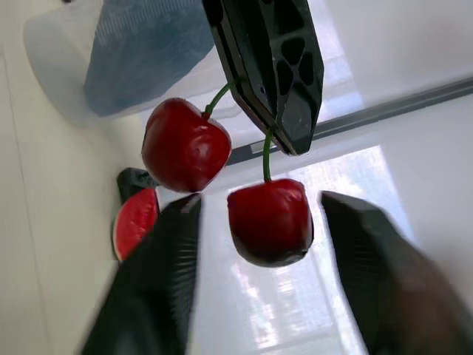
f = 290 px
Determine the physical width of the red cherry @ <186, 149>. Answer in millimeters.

32

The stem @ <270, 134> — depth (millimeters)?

103

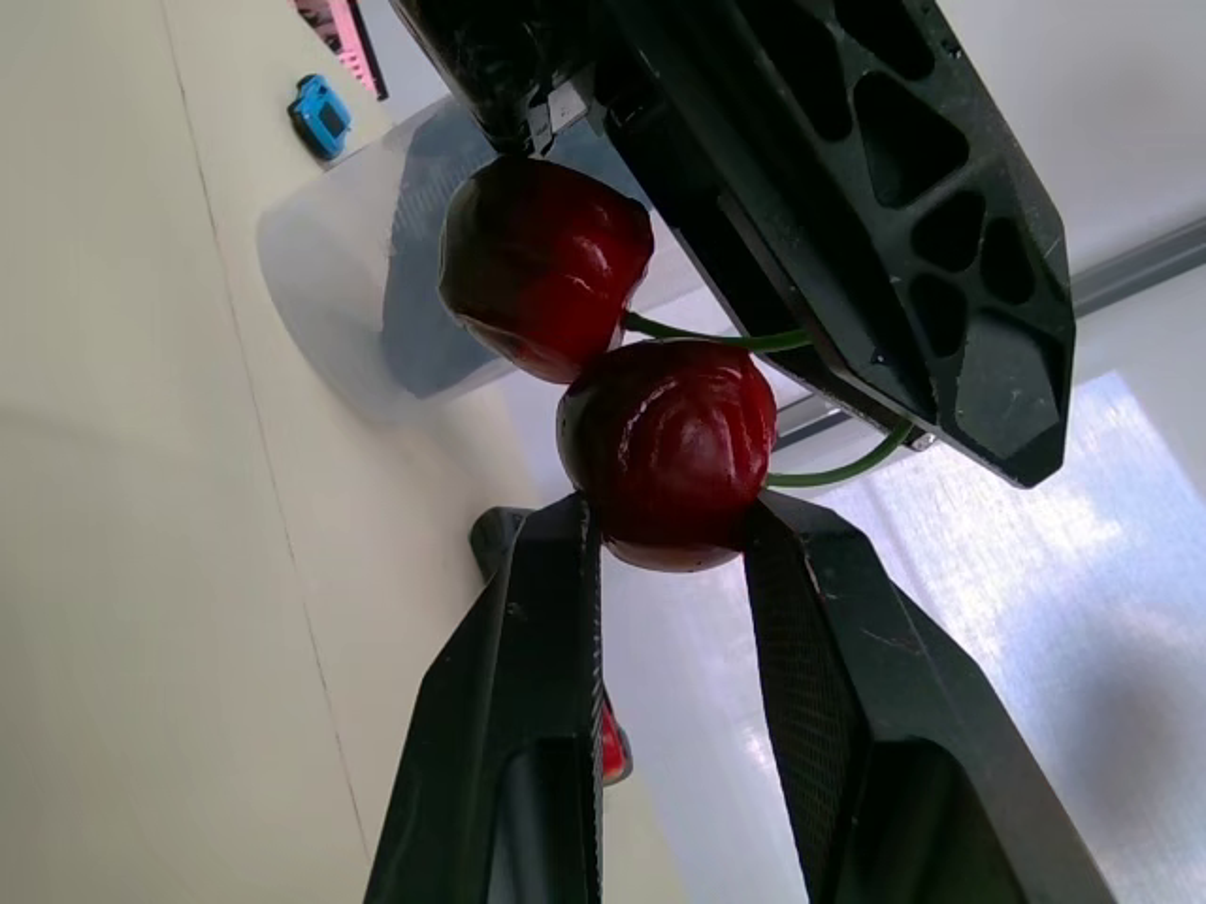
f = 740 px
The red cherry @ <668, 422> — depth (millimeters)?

85

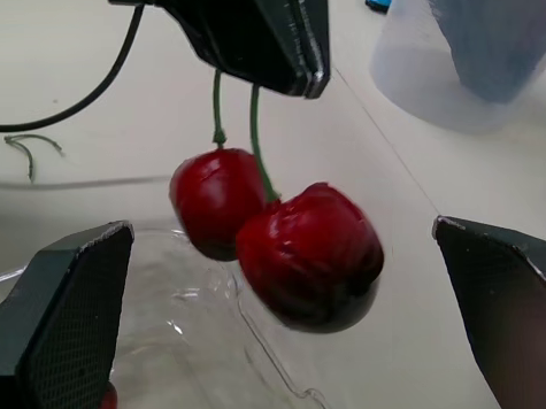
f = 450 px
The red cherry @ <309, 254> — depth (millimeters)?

79

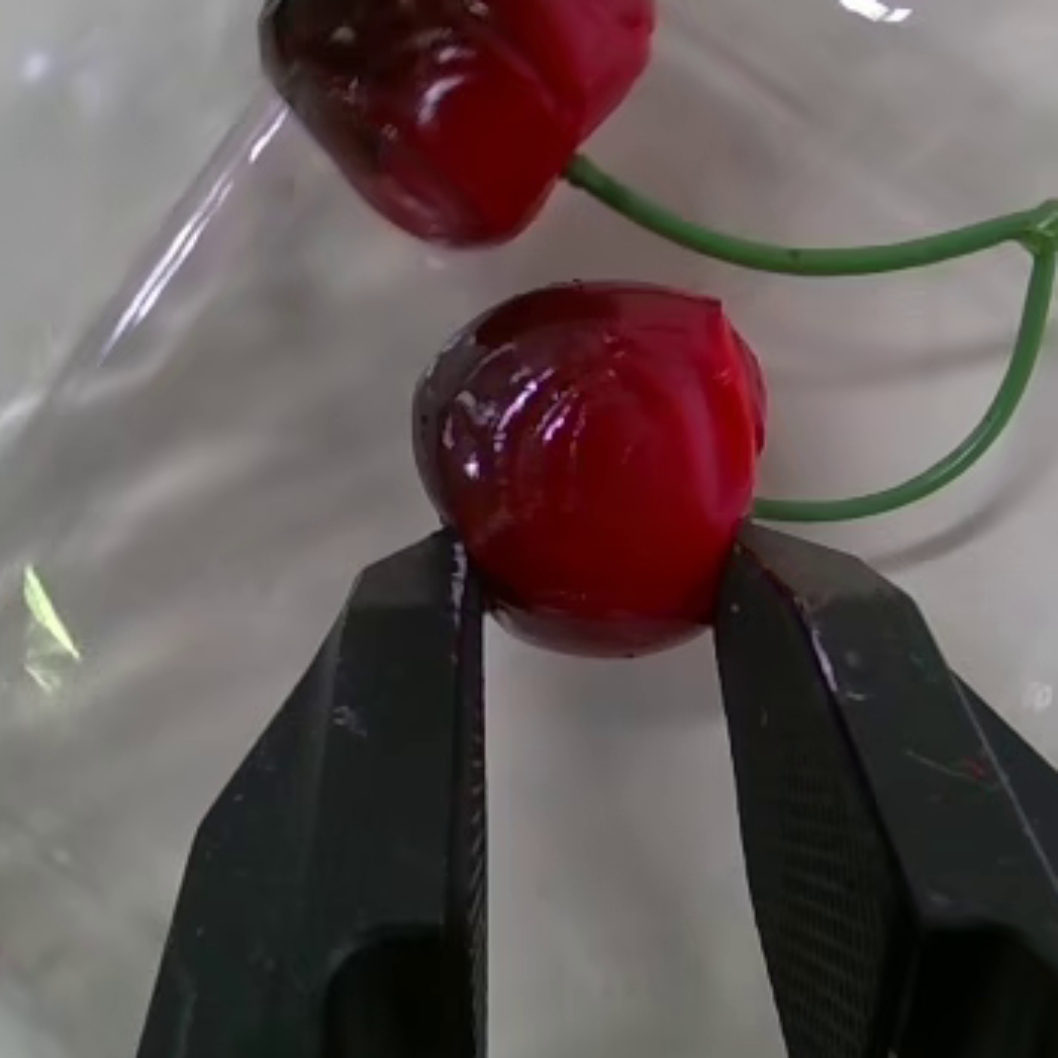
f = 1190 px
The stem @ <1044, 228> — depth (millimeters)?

109

